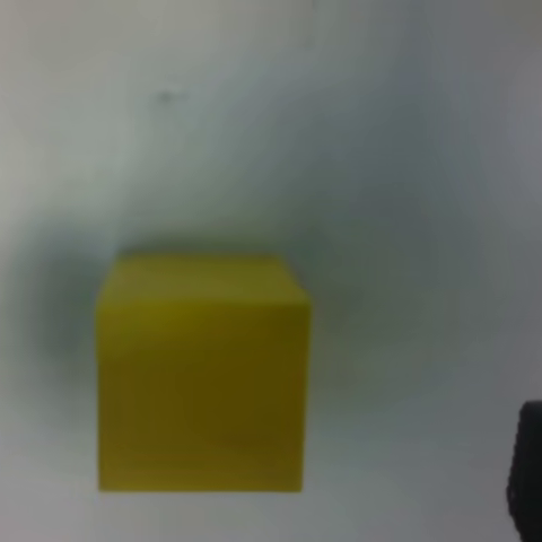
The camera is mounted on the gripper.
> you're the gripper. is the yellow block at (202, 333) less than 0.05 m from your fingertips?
yes
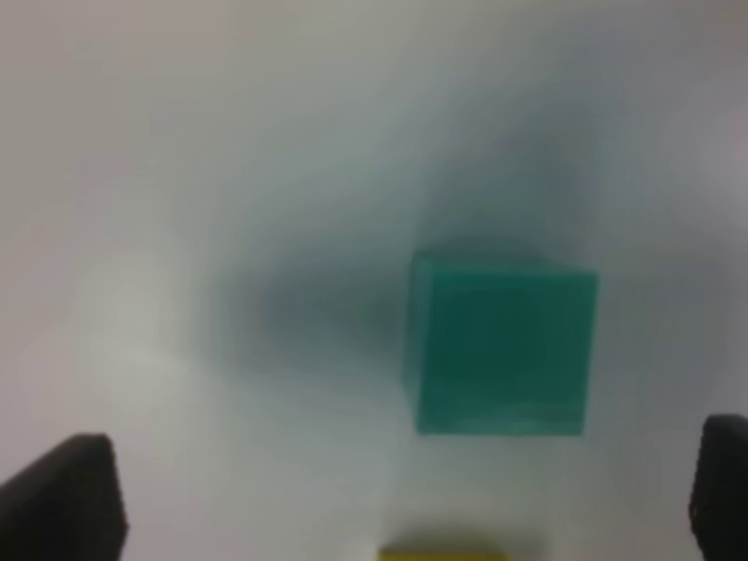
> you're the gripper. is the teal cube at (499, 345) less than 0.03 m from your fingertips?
no
